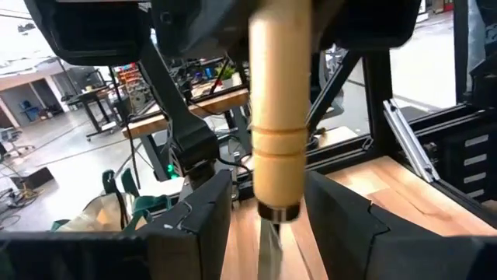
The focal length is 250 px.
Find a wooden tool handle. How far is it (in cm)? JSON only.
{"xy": [280, 20], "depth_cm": 6.8}
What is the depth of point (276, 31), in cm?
6.9
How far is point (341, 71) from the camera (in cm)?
42.9
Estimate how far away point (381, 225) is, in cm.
6.1
